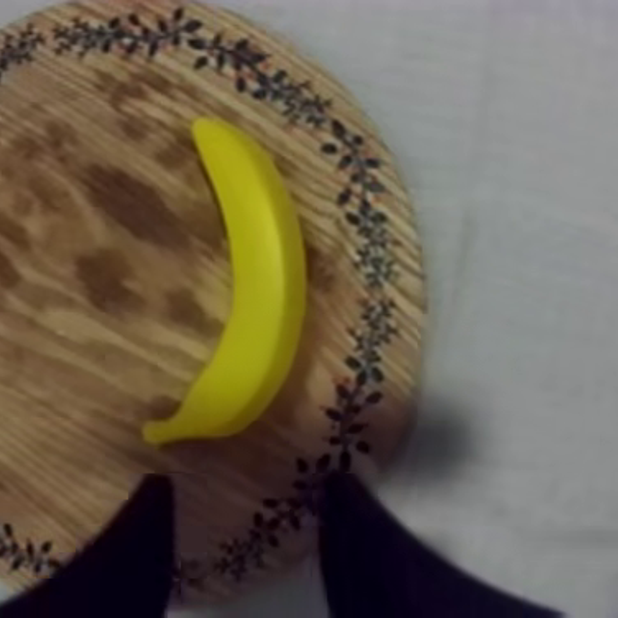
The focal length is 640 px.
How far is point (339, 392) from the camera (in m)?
0.299
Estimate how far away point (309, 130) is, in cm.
29.9
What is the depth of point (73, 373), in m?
0.332
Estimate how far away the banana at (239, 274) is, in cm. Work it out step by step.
Real span ~ 13.8 cm
Edges: (213, 436), (260, 147)
Span in pixels = sqrt((260 - 213)**2 + (436 - 147)**2) = 293 px
Depth = focal length * real span / span in pixels = 640 * 13.8 / 293 = 30.1 cm
